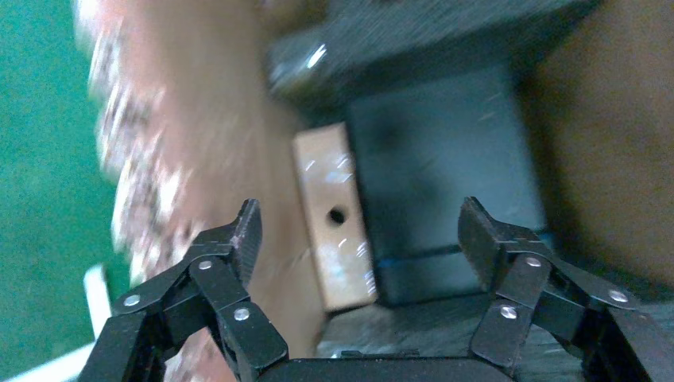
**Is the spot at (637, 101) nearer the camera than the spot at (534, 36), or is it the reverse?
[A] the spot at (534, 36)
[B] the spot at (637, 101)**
[B]

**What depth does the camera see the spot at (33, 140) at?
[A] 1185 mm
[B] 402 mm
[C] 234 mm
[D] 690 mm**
[B]

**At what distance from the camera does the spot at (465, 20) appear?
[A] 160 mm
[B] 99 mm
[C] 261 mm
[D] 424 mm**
[C]

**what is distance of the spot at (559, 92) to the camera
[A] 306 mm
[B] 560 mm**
[A]

